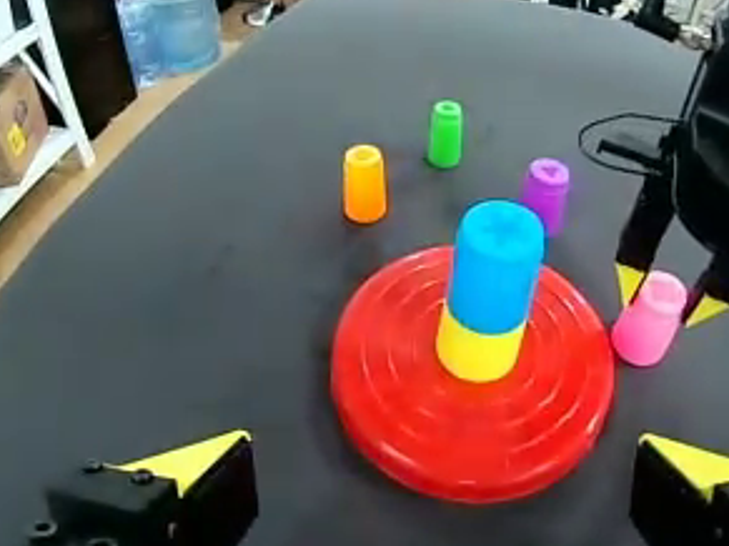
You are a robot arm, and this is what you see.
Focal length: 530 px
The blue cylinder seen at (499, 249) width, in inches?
Roughly 1.5 in.
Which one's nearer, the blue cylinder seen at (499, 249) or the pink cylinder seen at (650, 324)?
The blue cylinder.
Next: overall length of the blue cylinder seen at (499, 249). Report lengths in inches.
Roughly 2.6 in.
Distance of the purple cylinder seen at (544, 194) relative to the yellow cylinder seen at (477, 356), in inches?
Roughly 6.0 in.
